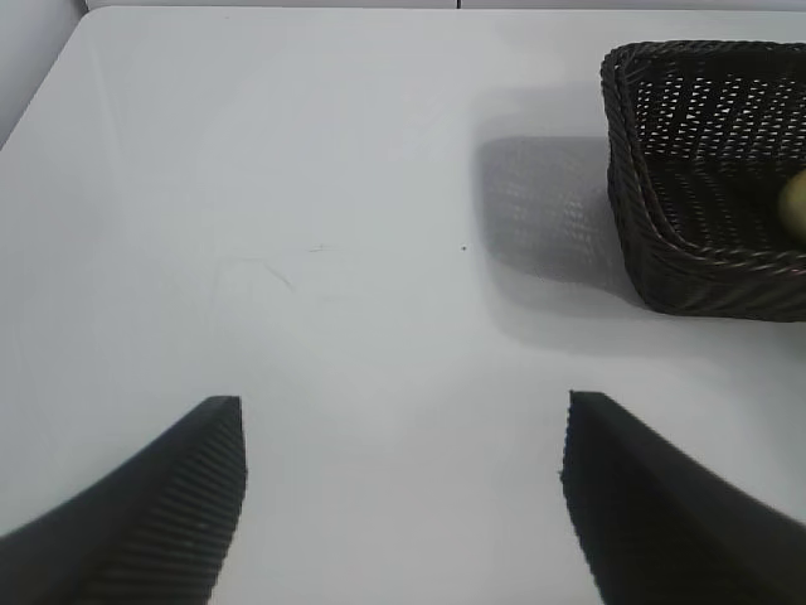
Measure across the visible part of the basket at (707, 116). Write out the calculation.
Physical size ≈ 19.4 cm
Opposite edges: (703, 42), (703, 314)
Apparent size = 314 − 42 = 272 px
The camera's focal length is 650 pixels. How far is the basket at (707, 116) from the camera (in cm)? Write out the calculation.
Distance = focal length × physical size / apparent size = 650 × 19.4 / 272 = 46.4 cm
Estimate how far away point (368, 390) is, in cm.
39.1
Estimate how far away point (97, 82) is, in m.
0.58
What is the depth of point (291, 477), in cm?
35.6
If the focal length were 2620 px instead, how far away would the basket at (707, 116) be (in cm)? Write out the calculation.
Distance = focal length × physical size / apparent size = 2620 × 19.4 / 272 = 186.9 cm
